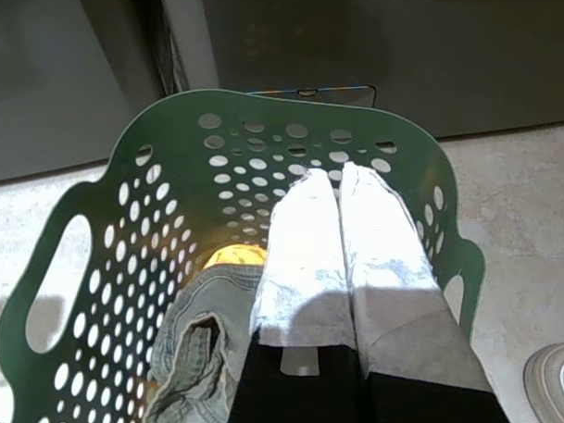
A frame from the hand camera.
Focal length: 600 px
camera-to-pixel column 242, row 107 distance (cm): 45.6
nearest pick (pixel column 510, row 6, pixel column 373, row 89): pixel column 510, row 6
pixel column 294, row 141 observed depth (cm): 47.5
